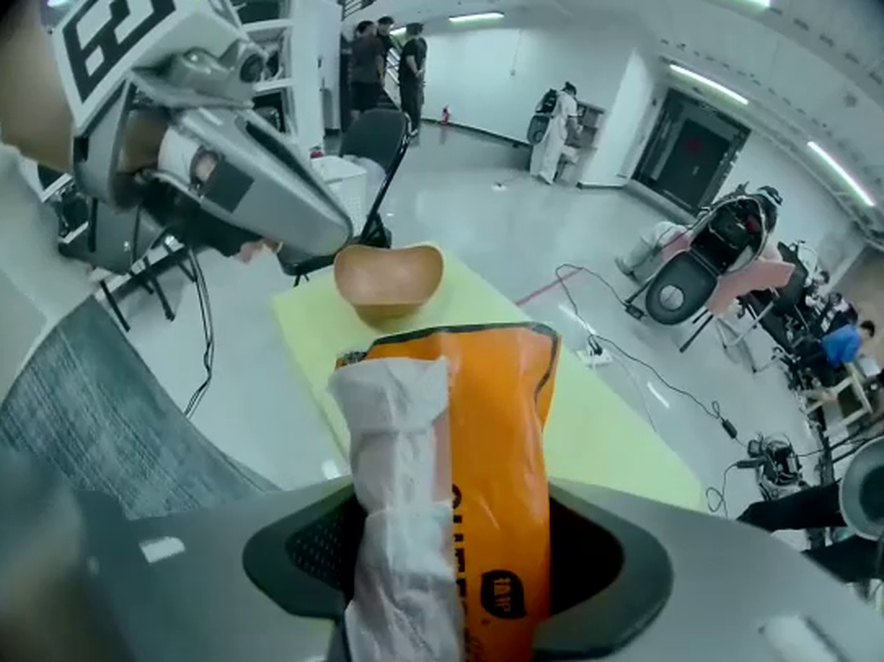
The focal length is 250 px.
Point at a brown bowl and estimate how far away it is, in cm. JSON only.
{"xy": [384, 284], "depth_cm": 55.9}
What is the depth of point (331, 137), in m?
2.57
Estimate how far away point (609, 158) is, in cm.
303.6
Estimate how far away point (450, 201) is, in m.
2.04
